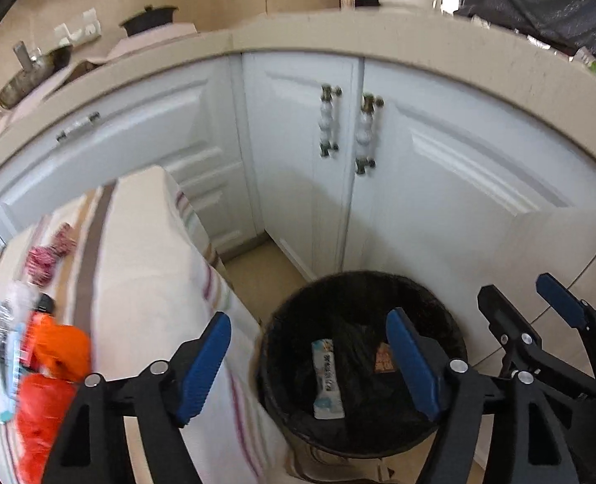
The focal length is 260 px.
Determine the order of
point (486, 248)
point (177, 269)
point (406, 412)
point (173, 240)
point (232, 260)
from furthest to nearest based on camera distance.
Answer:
1. point (232, 260)
2. point (406, 412)
3. point (486, 248)
4. point (173, 240)
5. point (177, 269)

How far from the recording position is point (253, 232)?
36.43 inches

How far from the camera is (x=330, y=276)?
37.7 centimetres

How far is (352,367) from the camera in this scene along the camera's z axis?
1.219ft

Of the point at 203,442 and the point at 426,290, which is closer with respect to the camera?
the point at 203,442

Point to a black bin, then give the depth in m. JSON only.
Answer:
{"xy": [288, 324], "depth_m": 0.355}

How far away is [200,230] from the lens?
0.42 m

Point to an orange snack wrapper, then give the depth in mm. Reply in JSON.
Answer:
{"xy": [384, 359], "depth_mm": 372}

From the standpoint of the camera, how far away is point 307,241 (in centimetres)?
65.4

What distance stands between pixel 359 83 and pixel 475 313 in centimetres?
34.8

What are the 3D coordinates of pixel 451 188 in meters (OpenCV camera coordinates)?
(0.174, -0.062, 0.250)

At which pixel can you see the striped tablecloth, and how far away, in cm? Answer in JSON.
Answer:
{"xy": [146, 269], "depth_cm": 17.8}

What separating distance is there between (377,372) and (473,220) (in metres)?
0.27

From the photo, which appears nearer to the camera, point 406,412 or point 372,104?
point 372,104

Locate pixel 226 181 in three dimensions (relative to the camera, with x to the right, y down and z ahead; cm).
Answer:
(-21.2, -18.1, 72.7)

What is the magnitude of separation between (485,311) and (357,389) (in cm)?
29.8

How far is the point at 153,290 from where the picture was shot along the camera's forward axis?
16.4 cm

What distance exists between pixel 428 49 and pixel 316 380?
0.45m

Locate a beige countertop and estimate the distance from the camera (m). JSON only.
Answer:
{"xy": [430, 52], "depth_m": 0.163}

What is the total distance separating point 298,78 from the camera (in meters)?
0.38

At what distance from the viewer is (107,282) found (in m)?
0.17
